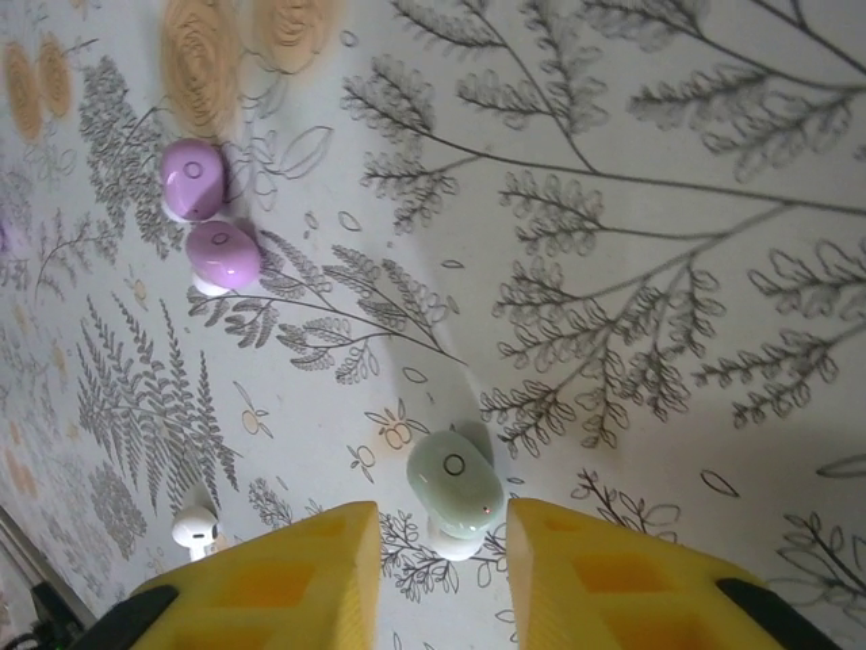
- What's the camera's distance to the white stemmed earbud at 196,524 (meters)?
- 0.19 m.
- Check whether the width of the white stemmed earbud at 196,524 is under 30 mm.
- Yes.
